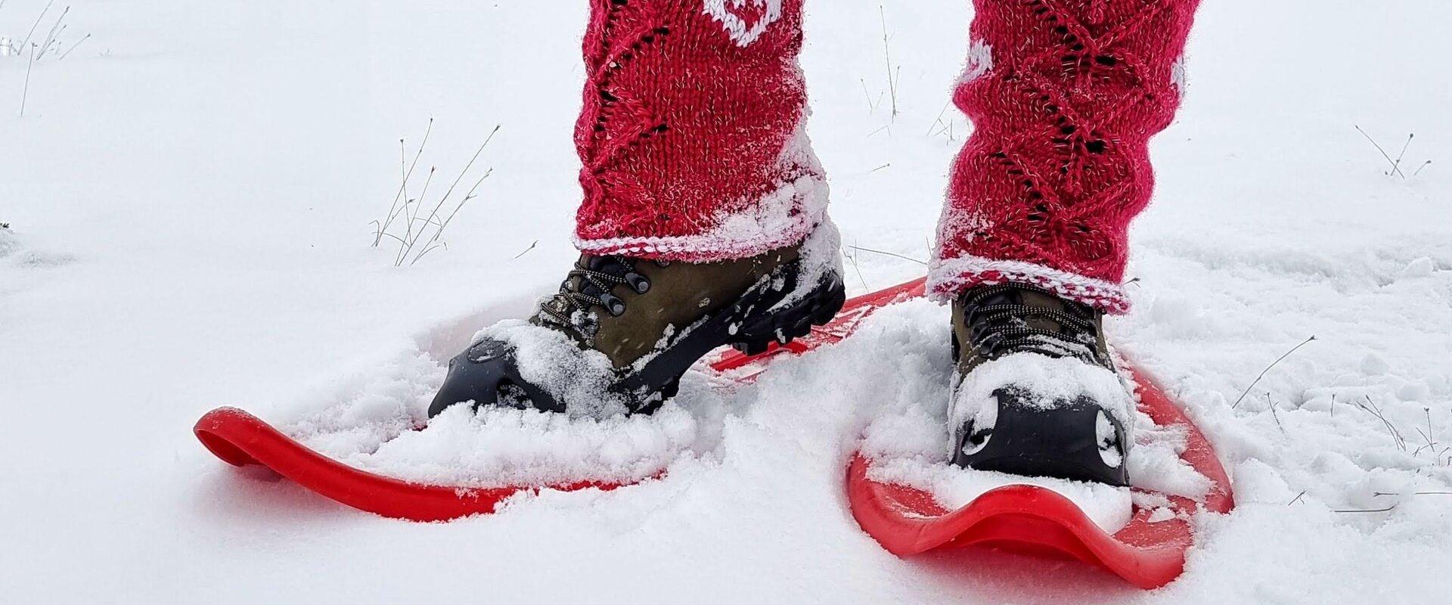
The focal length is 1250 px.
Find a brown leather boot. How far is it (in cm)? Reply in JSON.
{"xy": [642, 328], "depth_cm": 70.5}
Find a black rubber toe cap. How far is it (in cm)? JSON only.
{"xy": [1046, 442], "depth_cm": 61.3}
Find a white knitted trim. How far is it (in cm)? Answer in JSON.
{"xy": [735, 228], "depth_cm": 72.0}
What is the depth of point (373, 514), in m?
0.592
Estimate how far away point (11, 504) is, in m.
0.581
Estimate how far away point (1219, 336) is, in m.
0.844
